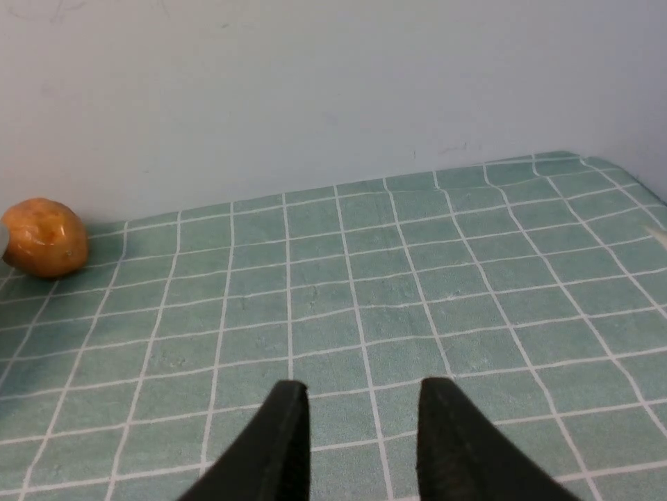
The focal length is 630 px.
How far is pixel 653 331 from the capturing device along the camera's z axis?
386mm

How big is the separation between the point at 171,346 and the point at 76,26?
0.262m

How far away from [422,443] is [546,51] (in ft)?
1.653

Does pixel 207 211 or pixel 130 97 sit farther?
pixel 207 211

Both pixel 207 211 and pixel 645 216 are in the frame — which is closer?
pixel 645 216

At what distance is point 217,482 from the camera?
8.1 centimetres

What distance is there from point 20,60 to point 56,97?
0.122ft

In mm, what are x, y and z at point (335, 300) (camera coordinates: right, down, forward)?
(2, 37, 455)

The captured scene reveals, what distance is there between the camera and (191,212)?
59.9cm

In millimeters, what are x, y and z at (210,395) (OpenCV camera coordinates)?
(-76, 89, 387)

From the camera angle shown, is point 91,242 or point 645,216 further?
point 91,242

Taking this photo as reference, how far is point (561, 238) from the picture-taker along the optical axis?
0.489 meters

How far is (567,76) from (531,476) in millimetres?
536

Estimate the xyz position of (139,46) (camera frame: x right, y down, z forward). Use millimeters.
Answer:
(-155, -162, 509)

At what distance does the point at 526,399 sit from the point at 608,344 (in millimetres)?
70

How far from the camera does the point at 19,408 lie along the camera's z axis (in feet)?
1.305

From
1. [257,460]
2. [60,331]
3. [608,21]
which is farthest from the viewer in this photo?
[608,21]

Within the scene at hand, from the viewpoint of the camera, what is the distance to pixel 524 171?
59.6cm

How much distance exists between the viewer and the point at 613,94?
56.5cm

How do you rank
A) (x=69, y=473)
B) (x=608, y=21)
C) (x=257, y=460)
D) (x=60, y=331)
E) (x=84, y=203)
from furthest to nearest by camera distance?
1. (x=84, y=203)
2. (x=608, y=21)
3. (x=60, y=331)
4. (x=69, y=473)
5. (x=257, y=460)

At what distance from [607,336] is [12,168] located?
0.494 metres

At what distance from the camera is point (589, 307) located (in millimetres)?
414

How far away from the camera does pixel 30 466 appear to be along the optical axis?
1.162ft
